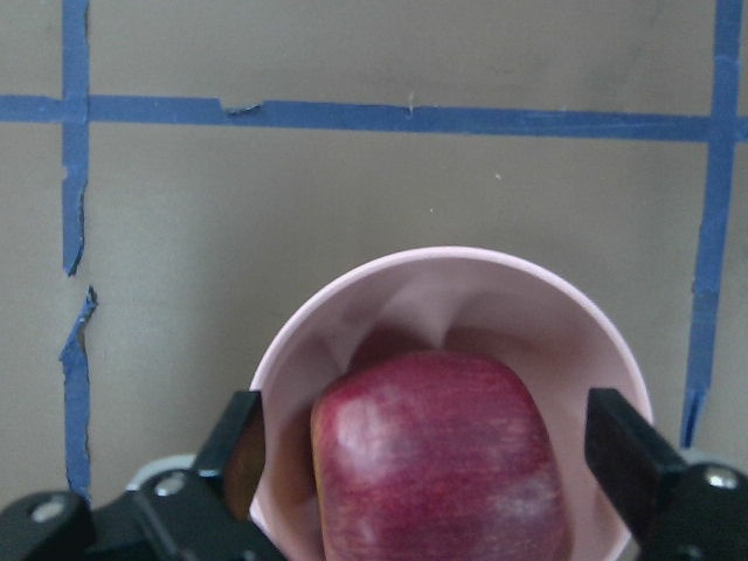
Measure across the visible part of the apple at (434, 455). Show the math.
Physical size ≈ 6.9 cm
Edge pixels: (313, 455), (553, 455)
Size in the image = 553 - 313 = 240 px
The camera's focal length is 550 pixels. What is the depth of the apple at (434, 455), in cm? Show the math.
Depth = focal length * physical size / size in the image = 550 * 6.9 / 240 = 15.8 cm
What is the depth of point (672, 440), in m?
0.215
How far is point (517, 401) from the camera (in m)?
0.161
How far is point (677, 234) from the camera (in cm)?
20.8
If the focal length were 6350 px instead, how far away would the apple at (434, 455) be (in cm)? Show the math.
Depth = focal length * physical size / size in the image = 6350 * 6.9 / 240 = 182.6 cm
